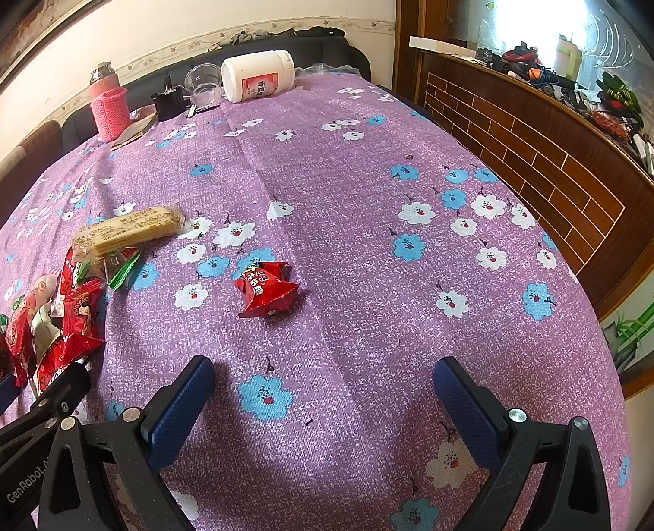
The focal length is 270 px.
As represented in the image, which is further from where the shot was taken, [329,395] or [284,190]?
[284,190]

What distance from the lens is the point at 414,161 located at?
21.0 centimetres

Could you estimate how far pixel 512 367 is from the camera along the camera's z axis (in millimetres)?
101

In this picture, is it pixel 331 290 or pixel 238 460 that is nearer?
pixel 238 460

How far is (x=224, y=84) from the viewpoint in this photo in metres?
0.359

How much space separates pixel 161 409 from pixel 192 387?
0.020 m

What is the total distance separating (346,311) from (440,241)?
7.8 cm

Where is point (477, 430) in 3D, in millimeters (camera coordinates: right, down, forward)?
(48, 51, 62)

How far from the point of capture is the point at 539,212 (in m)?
0.553

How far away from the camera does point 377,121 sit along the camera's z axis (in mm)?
260

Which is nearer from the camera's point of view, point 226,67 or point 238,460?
point 238,460

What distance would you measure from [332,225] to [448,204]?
0.088 metres

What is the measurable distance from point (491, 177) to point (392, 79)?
148.5cm

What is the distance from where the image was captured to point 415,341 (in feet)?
0.379

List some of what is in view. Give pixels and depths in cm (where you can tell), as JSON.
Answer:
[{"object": "small red candy", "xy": [266, 288], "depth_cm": 11.3}, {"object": "wooden counter", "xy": [544, 156]}]

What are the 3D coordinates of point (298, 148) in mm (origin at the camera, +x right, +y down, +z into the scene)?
(-26, -111, 232)

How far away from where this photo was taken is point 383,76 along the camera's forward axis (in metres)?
1.272

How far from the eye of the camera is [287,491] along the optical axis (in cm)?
7.3
